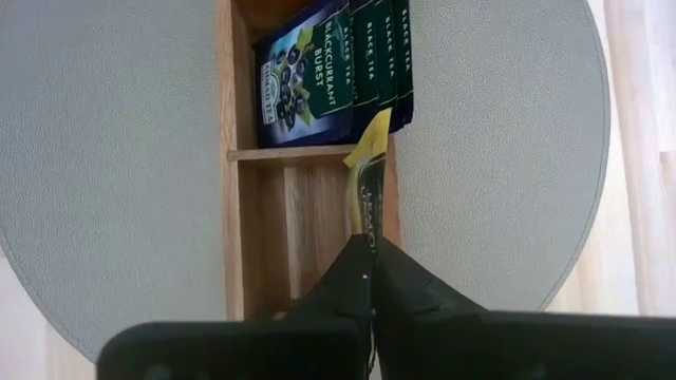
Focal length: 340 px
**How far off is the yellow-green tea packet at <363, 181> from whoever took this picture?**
about 11.2cm

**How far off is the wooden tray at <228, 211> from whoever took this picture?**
about 15.3cm

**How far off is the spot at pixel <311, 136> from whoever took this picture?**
about 16.0cm

